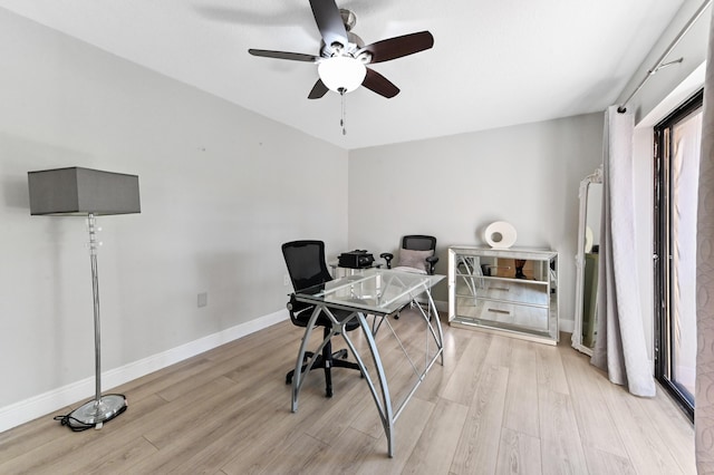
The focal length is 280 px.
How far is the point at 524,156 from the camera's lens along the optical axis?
3348 mm

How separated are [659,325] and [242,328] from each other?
11.7 ft

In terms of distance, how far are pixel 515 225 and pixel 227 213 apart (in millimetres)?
3296

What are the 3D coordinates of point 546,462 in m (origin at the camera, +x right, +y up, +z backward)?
(0.96, -1.14, -1.41)

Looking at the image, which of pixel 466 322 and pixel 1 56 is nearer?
pixel 1 56

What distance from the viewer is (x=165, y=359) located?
233 cm

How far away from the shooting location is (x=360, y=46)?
1603 mm

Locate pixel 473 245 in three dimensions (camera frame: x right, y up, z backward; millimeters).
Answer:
(1507, -108, -3611)

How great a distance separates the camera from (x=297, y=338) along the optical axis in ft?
9.60

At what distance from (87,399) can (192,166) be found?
1.88 meters

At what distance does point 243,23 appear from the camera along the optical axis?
1.68m

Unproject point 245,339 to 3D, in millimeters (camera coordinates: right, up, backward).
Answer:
(-1146, -1054, -2885)

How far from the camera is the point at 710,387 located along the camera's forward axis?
2.58ft

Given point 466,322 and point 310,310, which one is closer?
point 310,310

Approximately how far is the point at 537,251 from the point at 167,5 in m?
3.54

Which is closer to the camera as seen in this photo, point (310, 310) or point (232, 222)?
point (310, 310)

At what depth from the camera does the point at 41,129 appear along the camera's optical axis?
5.70ft

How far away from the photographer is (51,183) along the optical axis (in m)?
1.50

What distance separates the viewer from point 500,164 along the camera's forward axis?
11.4 feet

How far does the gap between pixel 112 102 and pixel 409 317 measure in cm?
355

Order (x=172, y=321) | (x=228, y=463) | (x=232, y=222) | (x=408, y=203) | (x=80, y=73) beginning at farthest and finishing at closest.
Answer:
1. (x=408, y=203)
2. (x=232, y=222)
3. (x=172, y=321)
4. (x=80, y=73)
5. (x=228, y=463)

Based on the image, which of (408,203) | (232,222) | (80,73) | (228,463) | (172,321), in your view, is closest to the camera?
(228,463)

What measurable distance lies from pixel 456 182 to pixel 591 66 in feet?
5.87
